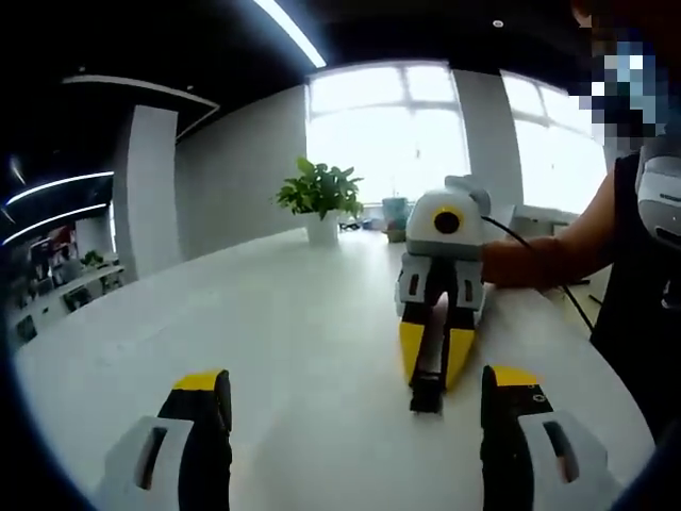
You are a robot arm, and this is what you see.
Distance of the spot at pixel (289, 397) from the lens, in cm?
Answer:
15.9
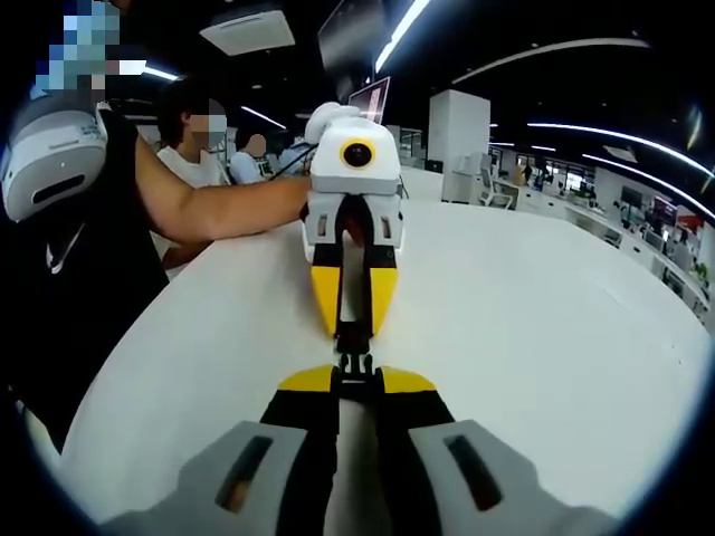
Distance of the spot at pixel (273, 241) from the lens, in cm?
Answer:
32.7
